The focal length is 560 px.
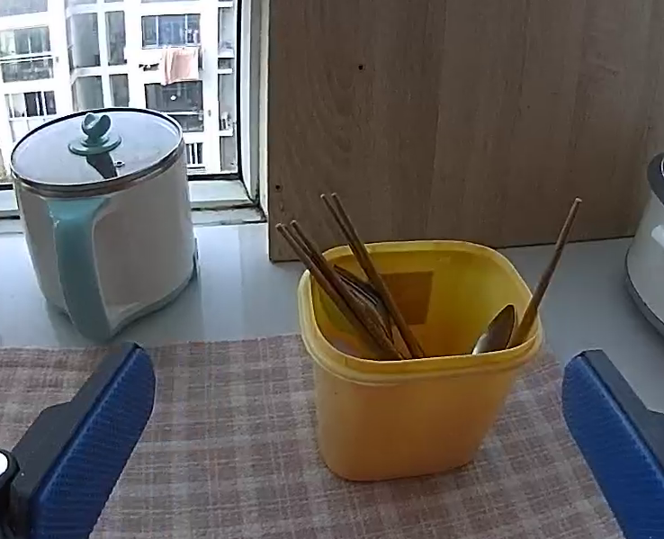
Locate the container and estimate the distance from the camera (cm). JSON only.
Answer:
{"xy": [406, 399], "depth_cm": 30.8}

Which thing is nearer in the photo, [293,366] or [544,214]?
[293,366]

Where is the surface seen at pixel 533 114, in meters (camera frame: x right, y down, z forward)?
(0.218, -0.164, 0.557)

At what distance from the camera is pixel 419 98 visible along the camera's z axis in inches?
20.77

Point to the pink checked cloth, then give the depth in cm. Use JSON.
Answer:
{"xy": [217, 534], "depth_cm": 33.9}

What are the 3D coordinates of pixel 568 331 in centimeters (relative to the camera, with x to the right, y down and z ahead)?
(23.3, 6.6, 51.6)

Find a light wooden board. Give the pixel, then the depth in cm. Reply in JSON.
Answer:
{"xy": [487, 75], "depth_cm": 52.7}

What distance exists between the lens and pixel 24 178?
40.3 cm

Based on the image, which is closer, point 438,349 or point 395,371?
point 395,371

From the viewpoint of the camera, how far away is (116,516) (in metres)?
0.338

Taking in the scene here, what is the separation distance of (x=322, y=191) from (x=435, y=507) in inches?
12.86

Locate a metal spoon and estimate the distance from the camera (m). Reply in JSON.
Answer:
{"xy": [498, 328], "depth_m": 0.360}

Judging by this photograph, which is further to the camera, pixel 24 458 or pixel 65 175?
pixel 65 175

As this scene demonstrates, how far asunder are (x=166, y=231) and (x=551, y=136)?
419mm

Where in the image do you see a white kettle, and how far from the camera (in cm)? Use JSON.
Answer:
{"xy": [104, 228], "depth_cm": 41.4}

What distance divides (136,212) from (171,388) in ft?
0.479

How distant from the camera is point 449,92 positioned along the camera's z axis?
529 mm

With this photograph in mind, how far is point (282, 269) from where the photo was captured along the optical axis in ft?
1.904

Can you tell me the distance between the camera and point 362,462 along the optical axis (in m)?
0.360

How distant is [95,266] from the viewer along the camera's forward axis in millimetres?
399

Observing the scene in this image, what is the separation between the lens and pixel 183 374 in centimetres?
44.9

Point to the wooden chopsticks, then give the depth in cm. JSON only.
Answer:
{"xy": [368, 265], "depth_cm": 36.5}

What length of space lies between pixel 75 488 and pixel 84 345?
1.405ft
